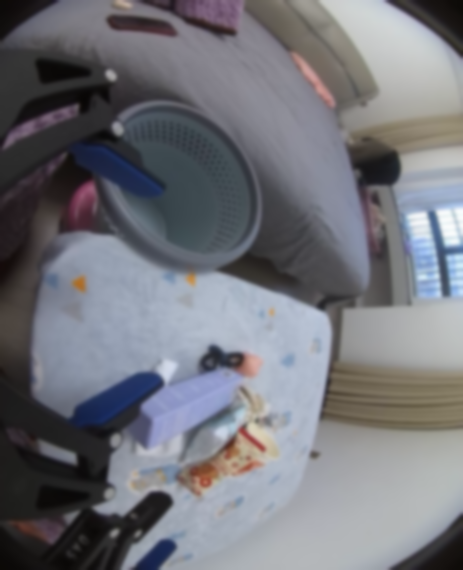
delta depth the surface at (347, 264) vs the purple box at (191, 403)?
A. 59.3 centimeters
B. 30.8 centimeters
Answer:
A
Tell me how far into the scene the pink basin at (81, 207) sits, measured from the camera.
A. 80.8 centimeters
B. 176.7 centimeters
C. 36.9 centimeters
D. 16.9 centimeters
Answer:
C
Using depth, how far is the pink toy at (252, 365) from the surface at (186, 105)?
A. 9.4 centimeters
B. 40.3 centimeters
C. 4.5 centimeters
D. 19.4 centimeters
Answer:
B
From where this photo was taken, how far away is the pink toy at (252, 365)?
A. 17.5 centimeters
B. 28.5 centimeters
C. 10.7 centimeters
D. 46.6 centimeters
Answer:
B
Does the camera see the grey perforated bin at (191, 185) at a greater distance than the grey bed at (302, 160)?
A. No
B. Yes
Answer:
A
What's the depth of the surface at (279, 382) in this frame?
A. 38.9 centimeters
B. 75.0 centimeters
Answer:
A
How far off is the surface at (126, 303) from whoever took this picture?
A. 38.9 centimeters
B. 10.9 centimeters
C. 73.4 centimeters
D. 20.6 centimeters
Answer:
D
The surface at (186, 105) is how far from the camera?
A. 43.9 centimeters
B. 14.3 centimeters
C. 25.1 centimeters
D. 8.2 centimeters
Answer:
C
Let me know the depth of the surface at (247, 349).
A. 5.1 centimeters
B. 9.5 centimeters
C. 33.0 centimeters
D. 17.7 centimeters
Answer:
C
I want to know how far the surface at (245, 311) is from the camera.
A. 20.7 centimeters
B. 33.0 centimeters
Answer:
B
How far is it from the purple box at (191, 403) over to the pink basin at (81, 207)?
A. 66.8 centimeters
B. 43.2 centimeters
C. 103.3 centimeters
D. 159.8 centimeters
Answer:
B
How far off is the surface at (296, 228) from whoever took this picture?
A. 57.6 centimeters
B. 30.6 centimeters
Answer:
A
